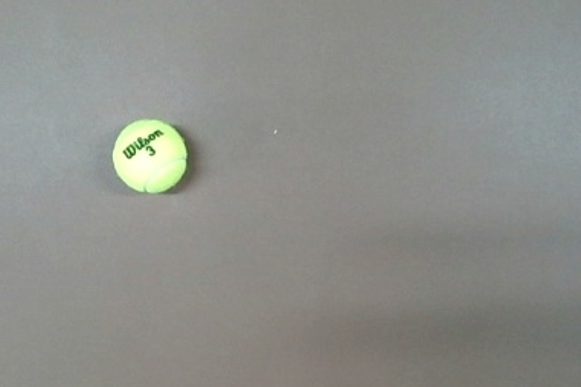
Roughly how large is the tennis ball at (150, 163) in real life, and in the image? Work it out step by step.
Actual size ~ 6.6 cm
Endpoints: (150, 119), (150, 192)
Apparent size = 192 - 119 = 73 px
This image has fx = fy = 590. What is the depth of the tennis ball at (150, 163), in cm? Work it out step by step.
Distance = focal length * actual size / apparent size = 590 * 6.6 / 73 = 53.3 cm
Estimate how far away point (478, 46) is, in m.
0.572
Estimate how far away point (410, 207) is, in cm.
59.8
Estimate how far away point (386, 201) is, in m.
0.598
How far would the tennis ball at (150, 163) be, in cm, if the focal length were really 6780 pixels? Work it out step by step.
Distance = focal length * actual size / apparent size = 6780 * 6.6 / 73 = 613.0 cm
